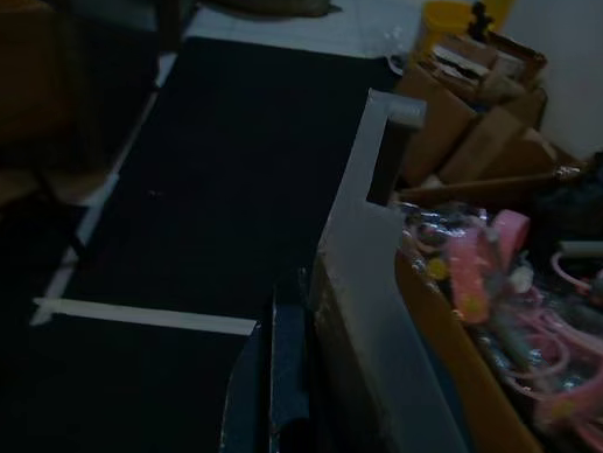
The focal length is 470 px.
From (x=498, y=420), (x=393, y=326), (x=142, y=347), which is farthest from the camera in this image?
(x=142, y=347)

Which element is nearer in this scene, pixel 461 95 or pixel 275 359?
pixel 275 359

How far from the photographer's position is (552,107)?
1.199 meters

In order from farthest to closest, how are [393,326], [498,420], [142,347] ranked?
[142,347]
[498,420]
[393,326]

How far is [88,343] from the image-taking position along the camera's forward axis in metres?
0.891

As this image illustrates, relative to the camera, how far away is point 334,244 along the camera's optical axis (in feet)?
0.273

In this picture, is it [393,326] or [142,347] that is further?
[142,347]

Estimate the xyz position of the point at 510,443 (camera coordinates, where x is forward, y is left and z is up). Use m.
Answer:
(0.564, -0.242, -0.250)

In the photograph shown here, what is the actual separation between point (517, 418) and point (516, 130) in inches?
25.26

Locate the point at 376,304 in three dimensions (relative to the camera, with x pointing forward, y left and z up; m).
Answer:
(0.073, -0.011, -0.012)

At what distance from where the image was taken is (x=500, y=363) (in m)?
0.614

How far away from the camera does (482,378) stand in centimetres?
60.1

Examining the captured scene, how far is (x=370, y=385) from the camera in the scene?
0.065 metres

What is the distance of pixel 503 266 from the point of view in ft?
2.288

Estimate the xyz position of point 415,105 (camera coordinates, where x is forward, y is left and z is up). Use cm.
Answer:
(11.9, -2.8, 3.0)

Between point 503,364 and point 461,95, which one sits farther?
point 461,95

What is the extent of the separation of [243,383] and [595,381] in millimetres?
631

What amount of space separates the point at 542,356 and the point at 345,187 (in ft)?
2.026

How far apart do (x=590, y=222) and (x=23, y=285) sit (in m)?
1.050

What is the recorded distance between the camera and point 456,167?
1.104 meters

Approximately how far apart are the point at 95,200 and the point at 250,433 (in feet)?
3.924

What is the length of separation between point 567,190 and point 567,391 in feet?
1.236

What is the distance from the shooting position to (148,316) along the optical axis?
0.939 meters
